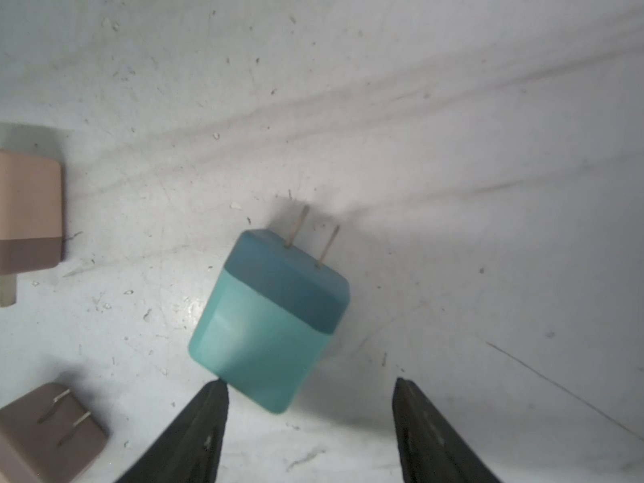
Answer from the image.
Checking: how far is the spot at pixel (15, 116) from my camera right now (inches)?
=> 4.6 inches
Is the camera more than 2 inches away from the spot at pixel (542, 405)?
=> Yep
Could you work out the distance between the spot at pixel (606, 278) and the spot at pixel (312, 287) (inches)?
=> 4.0 inches
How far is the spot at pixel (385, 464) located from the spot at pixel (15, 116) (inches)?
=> 8.5 inches
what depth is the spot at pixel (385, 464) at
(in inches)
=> 4.4 inches
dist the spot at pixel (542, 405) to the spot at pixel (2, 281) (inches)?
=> 8.6 inches
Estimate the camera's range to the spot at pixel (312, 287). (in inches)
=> 3.3 inches
